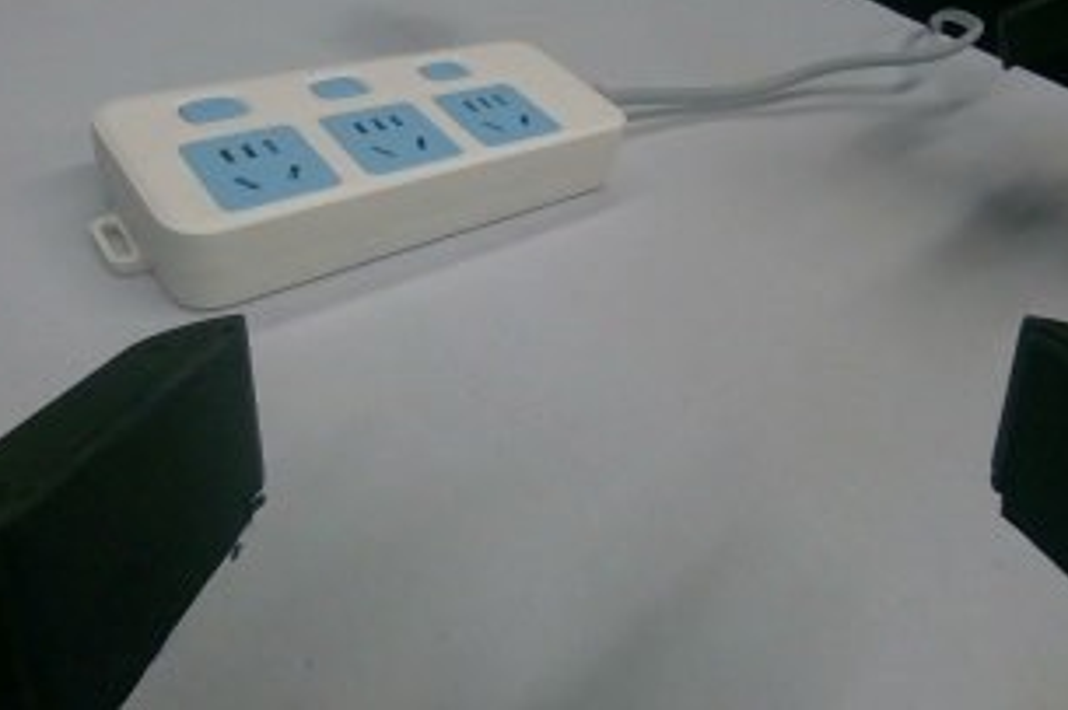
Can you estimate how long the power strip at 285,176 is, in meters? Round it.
Around 0.17 m.
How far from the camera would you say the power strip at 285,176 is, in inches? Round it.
Around 8 in.
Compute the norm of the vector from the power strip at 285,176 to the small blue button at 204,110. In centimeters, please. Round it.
Around 4 cm.
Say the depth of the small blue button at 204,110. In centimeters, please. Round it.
Around 23 cm.
